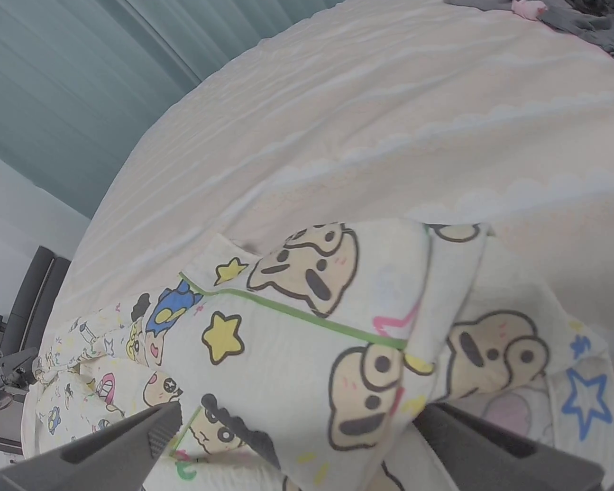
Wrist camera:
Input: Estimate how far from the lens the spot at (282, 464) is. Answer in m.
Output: 0.065
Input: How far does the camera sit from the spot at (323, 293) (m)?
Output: 0.089
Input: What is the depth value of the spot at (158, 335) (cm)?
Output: 12.2
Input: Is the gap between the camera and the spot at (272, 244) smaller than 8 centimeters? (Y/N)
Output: N.
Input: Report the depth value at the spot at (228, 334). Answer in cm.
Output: 9.7
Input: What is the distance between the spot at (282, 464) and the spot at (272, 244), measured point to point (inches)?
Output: 5.0
